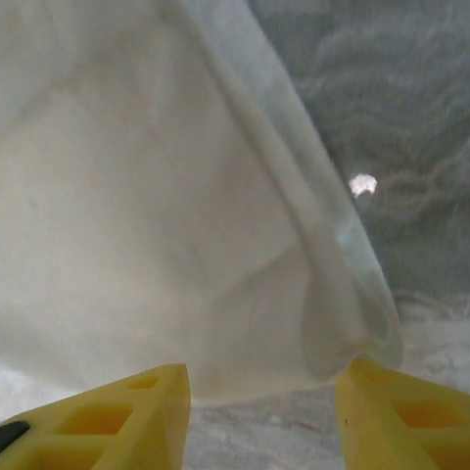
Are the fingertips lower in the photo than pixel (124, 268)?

Yes

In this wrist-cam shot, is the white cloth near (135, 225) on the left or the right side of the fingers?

Left

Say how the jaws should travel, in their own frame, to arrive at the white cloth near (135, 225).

Left 3.3 cm; up 3.1 cm; forward 2.4 cm

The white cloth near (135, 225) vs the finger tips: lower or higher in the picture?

Higher

